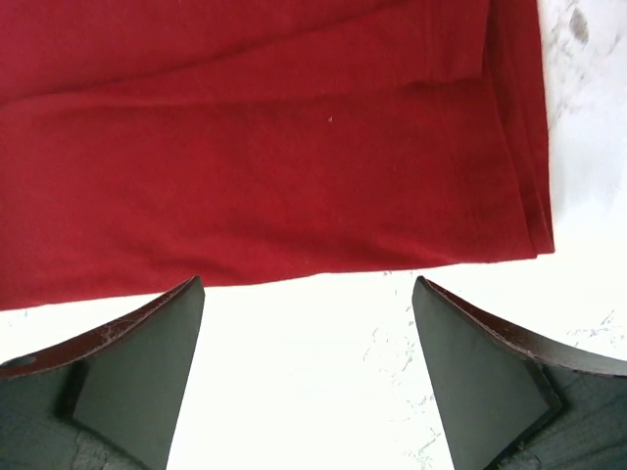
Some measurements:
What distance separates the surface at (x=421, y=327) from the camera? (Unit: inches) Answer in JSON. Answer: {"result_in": 5.5}
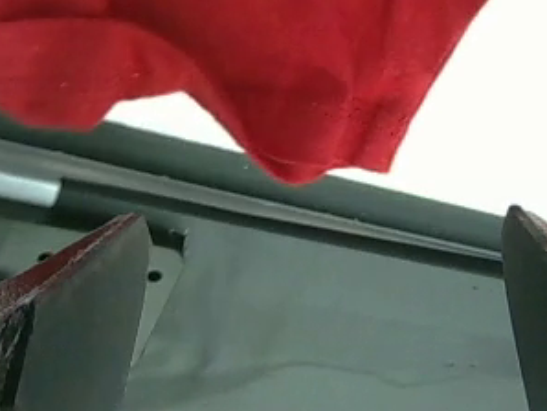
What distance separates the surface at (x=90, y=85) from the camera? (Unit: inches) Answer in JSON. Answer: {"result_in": 8.5}
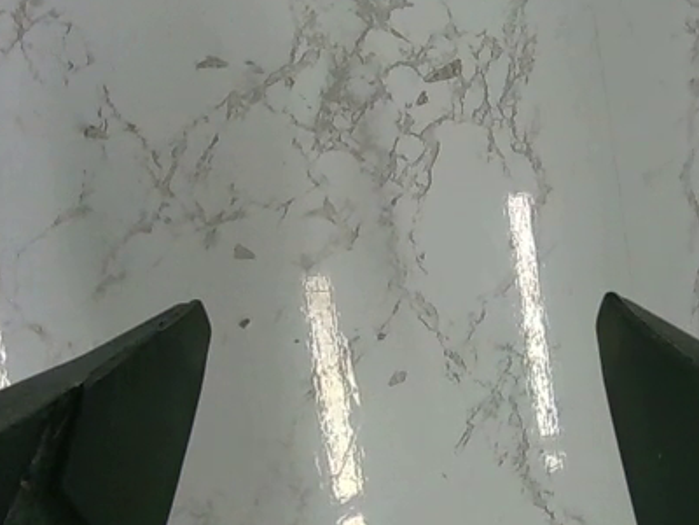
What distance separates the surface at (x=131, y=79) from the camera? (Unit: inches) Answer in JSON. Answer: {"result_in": 12.4}
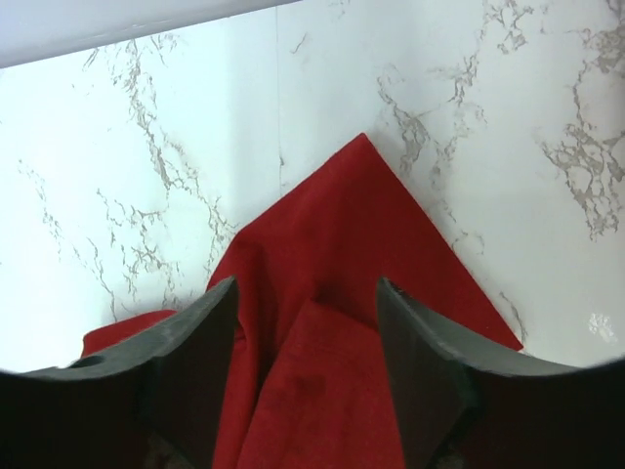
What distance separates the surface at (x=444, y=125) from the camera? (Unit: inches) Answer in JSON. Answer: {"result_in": 7.5}
